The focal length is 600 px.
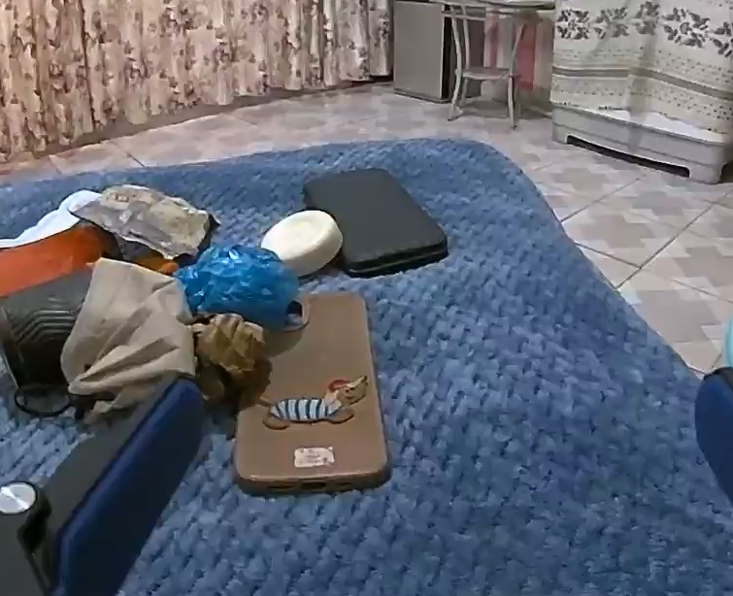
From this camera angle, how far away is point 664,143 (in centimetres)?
191.5

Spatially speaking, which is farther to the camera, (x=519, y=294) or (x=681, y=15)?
(x=681, y=15)

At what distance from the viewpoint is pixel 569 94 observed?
7.013ft

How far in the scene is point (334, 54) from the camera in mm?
2947

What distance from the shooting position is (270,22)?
2675 millimetres

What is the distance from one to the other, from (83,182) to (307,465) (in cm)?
44.3

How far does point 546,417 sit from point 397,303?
0.136 m

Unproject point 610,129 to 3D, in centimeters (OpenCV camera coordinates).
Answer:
(91.5, -62.2, 205.5)

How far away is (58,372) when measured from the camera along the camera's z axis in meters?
0.307

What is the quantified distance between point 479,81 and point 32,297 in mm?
2816

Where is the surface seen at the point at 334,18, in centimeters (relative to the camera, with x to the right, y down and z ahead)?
(-19.4, -142.4, 284.9)

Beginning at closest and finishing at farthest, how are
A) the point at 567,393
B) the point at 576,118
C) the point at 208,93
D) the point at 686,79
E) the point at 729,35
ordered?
the point at 567,393, the point at 729,35, the point at 686,79, the point at 576,118, the point at 208,93

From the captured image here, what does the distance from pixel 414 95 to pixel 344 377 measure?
2.882 meters

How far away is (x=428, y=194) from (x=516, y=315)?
19.0 centimetres

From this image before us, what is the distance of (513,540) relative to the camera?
0.240m

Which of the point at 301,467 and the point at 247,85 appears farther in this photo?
the point at 247,85

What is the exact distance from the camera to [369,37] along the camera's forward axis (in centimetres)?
300.2

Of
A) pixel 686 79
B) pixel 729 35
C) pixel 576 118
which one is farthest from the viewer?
pixel 576 118

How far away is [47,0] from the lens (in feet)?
6.374

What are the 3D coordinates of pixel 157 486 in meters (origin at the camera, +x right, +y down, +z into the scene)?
(-0.034, 0.031, 0.090)

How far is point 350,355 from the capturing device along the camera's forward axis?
0.340 metres

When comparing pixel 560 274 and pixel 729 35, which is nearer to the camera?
pixel 560 274

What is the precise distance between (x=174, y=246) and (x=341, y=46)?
9.314 ft
